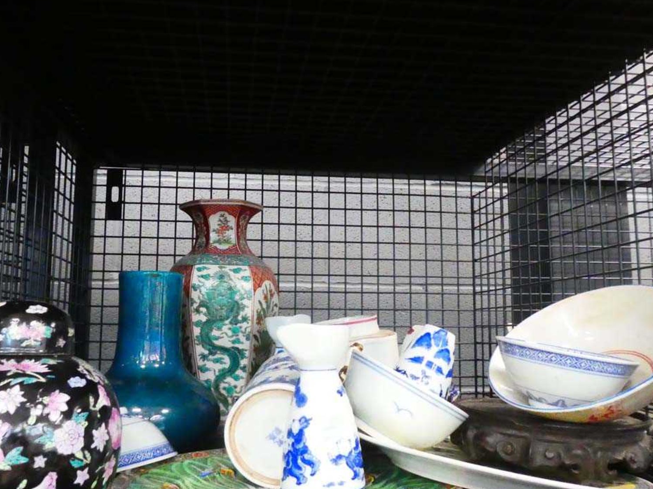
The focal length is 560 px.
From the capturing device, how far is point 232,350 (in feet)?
2.69

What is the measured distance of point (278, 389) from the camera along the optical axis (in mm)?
556

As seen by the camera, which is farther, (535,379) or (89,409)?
(535,379)

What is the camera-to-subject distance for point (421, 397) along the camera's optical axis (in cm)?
52

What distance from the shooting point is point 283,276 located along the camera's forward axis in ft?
3.68

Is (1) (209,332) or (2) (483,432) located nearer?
(2) (483,432)

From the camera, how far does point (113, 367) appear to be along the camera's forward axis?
702mm

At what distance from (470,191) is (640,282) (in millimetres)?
412

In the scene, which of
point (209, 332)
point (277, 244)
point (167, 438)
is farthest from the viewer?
point (277, 244)

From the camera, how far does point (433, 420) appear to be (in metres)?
0.52

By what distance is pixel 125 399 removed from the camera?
64 cm

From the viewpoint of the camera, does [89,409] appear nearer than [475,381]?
Yes

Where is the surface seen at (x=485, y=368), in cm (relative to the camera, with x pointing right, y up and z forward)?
(29, -22, 102)

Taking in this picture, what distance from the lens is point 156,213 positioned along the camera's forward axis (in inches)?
45.6

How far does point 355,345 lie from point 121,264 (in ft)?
1.94

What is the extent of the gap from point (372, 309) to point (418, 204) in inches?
12.5

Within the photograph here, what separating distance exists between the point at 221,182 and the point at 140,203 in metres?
0.21

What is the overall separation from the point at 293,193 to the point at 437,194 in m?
0.30

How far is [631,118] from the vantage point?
0.74 m

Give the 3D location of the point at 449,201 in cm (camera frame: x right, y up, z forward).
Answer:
(28, 10, 131)

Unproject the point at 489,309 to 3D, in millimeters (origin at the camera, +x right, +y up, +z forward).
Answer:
(292, -118, 1024)

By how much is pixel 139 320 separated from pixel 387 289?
63 cm

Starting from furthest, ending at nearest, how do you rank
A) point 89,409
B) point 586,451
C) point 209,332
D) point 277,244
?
1. point 277,244
2. point 209,332
3. point 586,451
4. point 89,409
